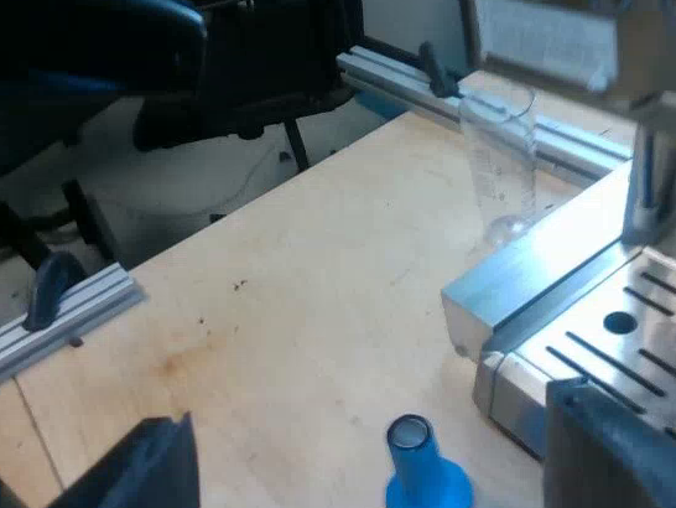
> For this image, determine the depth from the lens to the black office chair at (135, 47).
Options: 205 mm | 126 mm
205 mm
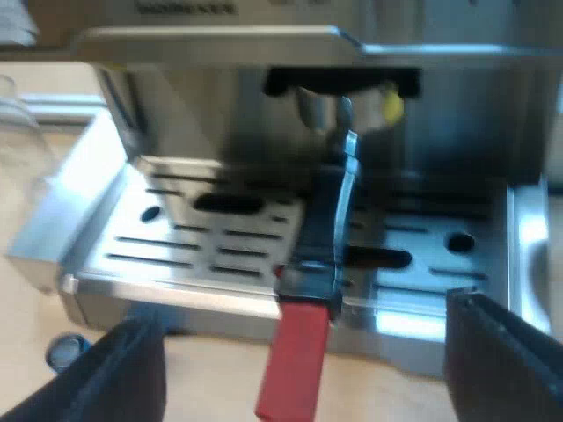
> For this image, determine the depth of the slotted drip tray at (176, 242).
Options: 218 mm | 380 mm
380 mm
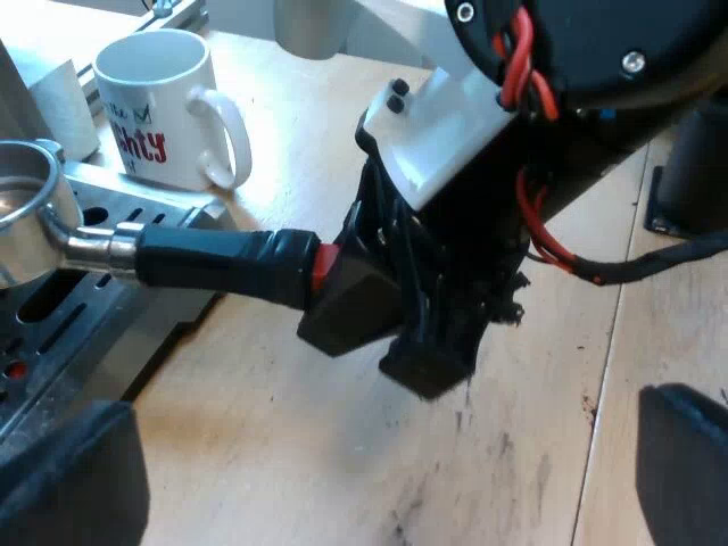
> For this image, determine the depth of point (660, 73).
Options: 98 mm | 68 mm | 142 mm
142 mm
